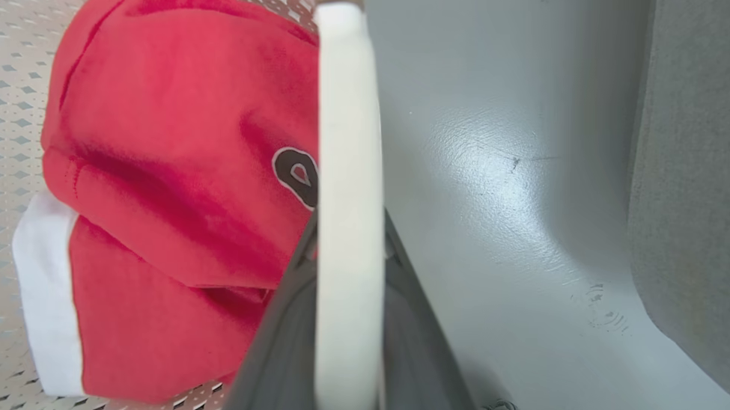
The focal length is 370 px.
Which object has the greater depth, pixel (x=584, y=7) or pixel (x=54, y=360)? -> pixel (x=584, y=7)
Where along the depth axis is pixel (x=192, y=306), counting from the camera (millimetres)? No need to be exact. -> 157
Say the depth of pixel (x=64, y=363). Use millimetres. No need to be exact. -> 167
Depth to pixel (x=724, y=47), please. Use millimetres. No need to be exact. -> 179
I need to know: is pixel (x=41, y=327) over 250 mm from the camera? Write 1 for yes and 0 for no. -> 0
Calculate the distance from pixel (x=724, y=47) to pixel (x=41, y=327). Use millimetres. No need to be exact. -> 355
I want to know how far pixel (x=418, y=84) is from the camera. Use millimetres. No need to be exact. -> 331
